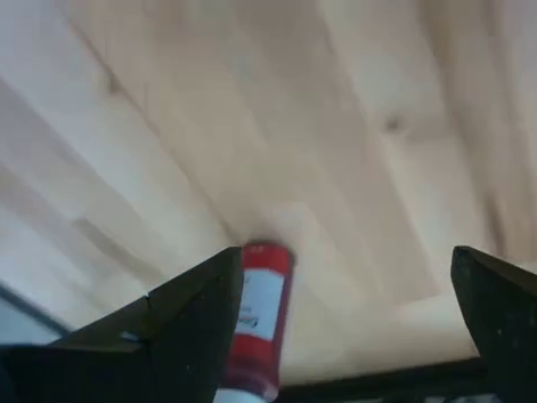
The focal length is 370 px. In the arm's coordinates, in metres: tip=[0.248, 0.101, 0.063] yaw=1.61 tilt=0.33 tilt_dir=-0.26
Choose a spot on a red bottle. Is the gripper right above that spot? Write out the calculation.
Red bottle: pixel (255, 325)
Where the gripper would land: (363, 144)
Gap right in the image ≈ -0.044 m
Gap up in the image ≈ -0.067 m
Image right, in the arm's axes = (cos(yaw), sin(yaw)) = (cos(1.61), sin(1.61)) = (-0.039, 0.999)
Image up, in the arm's axes = (-sin(yaw), cos(yaw)) = (-0.999, -0.039)
Move = gap right × image right + gap up × image up = -0.044 × (-0.039, 0.999) + (-0.067) × (-0.999, -0.039) = (0.069, -0.041) m
Target = tip + move = (0.248, 0.101) + (0.069, -0.041) = (0.317, 0.060) m
Distance to move = √(0.069² + (-0.041)²) = 0.080 m
Lined up (within 0.02 m)? 0.080 ≥ 0.02, so no
